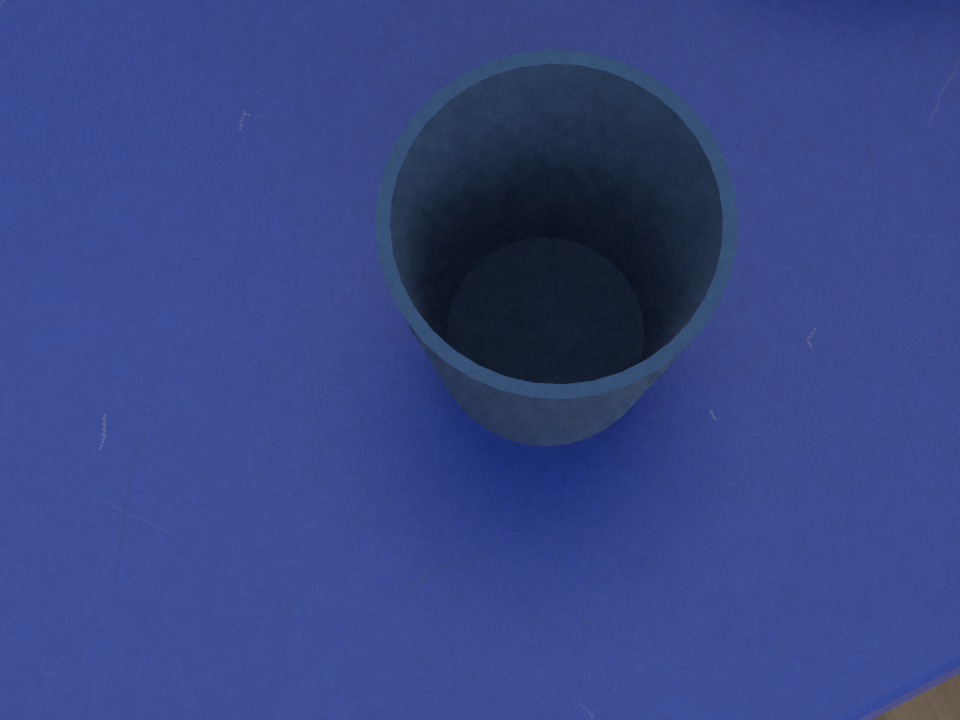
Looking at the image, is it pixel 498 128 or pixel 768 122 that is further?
pixel 768 122

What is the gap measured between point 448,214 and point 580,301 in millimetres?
51

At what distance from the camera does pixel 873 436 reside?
75.4 centimetres

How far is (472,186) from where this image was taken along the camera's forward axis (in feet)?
2.357

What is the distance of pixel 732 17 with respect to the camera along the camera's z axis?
77.7cm

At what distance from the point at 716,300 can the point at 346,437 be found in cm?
12.3

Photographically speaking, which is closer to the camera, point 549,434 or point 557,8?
point 549,434

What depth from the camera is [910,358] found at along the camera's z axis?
2.488ft

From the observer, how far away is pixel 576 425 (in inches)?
28.10

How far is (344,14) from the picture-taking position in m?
0.777

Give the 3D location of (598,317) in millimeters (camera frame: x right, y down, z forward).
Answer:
(27, -10, 756)

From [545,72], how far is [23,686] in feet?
0.609

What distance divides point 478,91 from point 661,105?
37 mm

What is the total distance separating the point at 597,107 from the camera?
0.690 metres

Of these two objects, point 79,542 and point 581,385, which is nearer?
point 581,385

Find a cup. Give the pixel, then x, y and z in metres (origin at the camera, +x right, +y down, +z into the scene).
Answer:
(554,238), at (0.017, -0.028, 0.761)

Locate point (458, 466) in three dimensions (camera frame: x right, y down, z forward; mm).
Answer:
(-5, 24, 752)

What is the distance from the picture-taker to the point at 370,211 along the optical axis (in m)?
0.766
